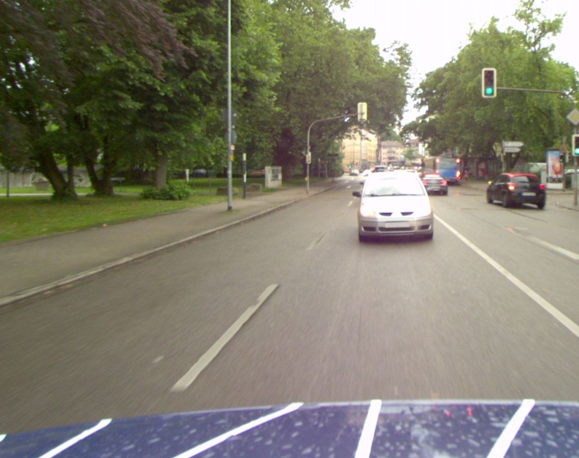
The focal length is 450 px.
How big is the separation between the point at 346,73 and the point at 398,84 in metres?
4.74

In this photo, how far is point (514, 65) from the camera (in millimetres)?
33848

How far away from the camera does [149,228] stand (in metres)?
14.4

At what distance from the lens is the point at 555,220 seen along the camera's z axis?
13.7 meters

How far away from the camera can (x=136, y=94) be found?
21919mm

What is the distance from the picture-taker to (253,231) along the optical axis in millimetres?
14180

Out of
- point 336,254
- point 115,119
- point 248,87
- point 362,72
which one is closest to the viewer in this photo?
point 336,254

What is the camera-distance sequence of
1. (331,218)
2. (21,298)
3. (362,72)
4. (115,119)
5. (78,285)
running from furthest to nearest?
(362,72)
(115,119)
(331,218)
(78,285)
(21,298)

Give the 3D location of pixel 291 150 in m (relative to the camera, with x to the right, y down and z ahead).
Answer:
(0.61, -8.10, 46.77)

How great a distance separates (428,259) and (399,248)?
1.44 metres

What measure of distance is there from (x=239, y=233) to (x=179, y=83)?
9985 mm

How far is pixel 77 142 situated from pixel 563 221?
60.5 ft

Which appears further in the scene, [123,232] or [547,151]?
[547,151]

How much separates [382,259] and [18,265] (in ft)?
21.8

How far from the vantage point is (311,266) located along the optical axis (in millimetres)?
8362

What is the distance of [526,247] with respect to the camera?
29.0ft

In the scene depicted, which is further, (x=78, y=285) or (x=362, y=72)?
(x=362, y=72)

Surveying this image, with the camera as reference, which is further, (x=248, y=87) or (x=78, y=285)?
(x=248, y=87)

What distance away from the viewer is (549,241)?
9.48 m

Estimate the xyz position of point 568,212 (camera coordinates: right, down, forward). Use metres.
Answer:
(11.50, -0.60, 16.76)

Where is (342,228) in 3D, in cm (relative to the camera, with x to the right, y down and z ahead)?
(170, -2, 1347)

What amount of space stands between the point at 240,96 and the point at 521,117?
27.2m

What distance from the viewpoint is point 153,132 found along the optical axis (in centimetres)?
2161
